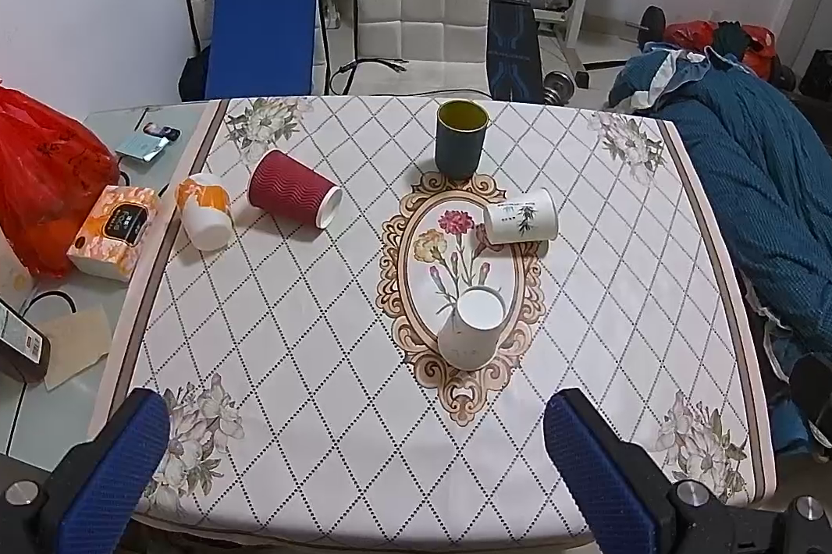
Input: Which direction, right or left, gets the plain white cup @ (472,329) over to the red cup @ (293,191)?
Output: Left.
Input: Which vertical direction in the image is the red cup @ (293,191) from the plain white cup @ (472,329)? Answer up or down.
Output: Up.
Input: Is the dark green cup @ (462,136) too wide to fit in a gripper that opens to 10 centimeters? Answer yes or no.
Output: No.
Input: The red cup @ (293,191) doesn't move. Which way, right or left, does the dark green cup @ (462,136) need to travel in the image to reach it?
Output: Left.
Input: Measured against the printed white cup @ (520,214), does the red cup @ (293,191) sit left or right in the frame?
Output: Left.
